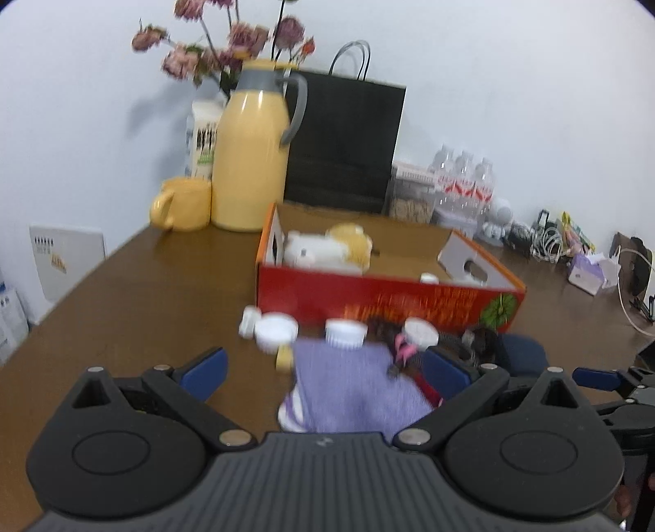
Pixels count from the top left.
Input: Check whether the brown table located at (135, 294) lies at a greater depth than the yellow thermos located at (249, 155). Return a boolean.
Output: false
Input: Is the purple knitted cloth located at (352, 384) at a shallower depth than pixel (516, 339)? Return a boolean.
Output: true
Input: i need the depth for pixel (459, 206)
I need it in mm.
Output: around 733 mm
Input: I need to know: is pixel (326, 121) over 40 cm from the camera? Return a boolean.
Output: true
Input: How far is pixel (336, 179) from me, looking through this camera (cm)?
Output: around 64.1 cm
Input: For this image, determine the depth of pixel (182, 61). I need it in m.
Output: around 0.408 m
